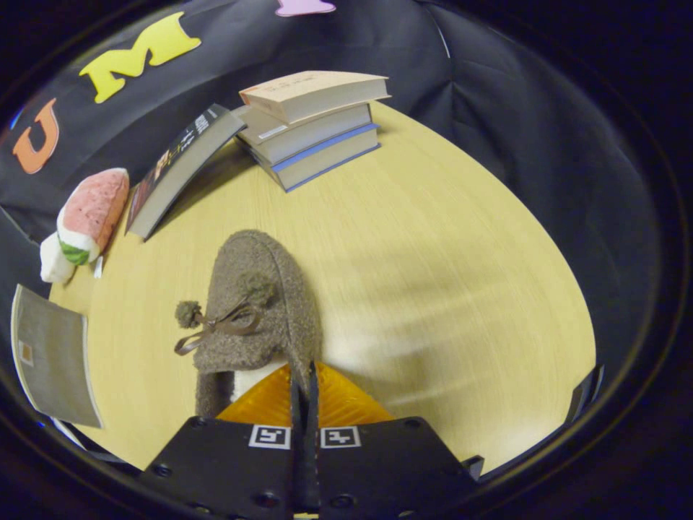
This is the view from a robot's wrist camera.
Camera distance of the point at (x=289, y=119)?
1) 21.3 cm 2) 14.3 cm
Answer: 1
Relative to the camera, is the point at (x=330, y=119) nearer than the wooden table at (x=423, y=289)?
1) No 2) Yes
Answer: 1
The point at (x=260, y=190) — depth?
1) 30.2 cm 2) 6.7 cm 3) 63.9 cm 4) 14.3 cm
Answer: 1
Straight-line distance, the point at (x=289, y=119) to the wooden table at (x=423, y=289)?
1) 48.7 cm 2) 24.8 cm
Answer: 2
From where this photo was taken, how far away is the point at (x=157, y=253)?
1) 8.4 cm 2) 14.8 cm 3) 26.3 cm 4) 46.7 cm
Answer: 3
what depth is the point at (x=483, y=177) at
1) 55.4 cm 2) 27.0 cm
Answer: 2
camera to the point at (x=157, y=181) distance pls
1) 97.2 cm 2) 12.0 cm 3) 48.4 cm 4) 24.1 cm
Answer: 4
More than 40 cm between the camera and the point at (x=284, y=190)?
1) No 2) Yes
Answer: 1
